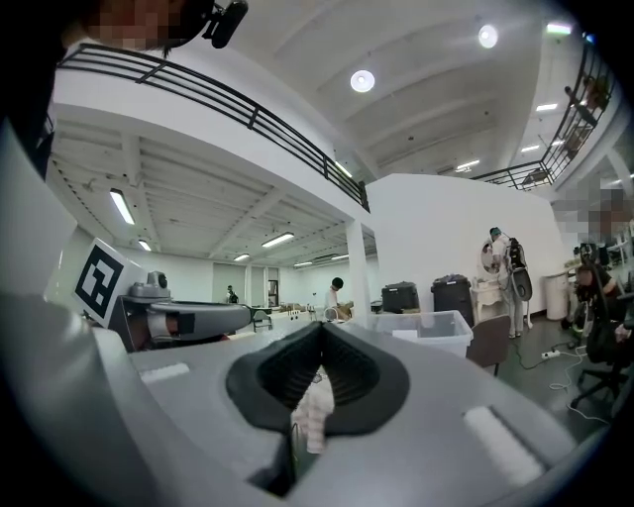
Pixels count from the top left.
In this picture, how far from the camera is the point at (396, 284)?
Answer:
96 in
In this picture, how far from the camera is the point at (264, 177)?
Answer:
61 in
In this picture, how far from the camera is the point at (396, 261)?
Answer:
115 in
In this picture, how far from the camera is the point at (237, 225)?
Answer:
113 in
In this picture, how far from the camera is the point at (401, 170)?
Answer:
239 in
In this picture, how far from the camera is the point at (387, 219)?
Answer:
126 in
